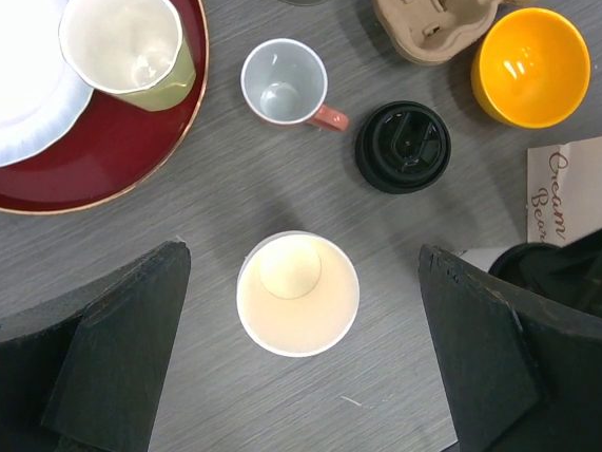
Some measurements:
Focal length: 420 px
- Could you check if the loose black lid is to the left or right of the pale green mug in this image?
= right
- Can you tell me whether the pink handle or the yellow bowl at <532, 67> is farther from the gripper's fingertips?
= yellow bowl
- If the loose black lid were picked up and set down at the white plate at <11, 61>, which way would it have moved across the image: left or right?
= left
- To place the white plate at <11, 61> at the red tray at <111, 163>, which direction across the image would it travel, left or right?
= right
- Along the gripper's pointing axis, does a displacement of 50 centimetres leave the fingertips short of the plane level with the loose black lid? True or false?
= false
